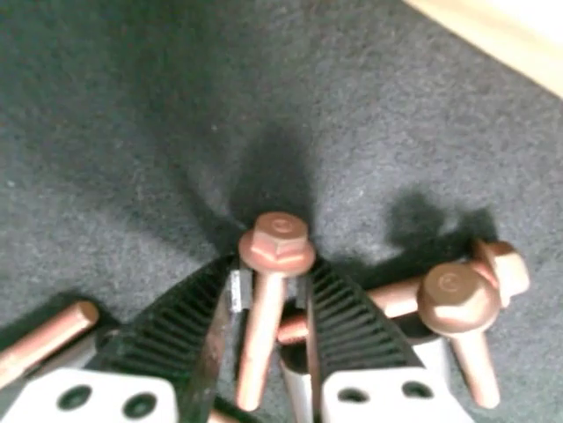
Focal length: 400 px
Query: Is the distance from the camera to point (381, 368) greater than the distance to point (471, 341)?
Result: no
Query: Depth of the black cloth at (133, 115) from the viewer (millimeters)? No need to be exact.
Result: about 105 millimetres
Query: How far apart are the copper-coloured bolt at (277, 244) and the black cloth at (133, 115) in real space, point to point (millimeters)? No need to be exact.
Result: about 51 millimetres
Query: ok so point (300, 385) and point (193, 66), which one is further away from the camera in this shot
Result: point (300, 385)
